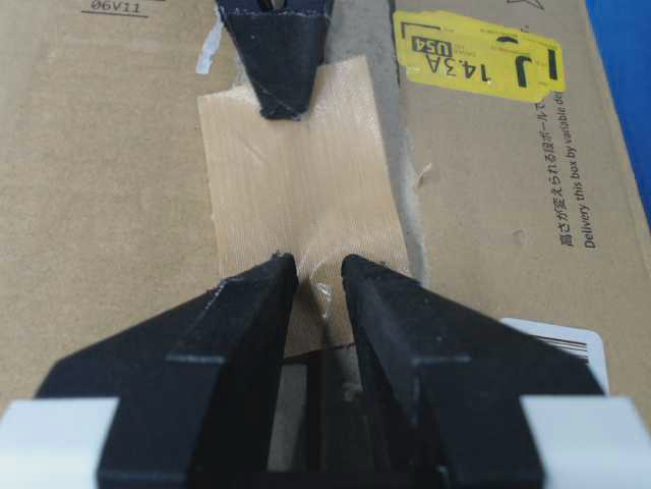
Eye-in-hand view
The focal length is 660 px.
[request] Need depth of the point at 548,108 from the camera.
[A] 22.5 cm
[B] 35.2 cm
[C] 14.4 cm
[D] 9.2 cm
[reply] [A]
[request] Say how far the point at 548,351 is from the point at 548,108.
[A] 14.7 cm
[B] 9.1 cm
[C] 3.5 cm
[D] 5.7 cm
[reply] [A]
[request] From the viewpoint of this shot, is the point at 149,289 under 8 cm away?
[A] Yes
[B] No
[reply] [B]
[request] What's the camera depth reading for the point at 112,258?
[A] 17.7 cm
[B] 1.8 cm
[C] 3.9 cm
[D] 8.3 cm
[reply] [A]
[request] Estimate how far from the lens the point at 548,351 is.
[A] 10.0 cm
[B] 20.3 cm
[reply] [A]
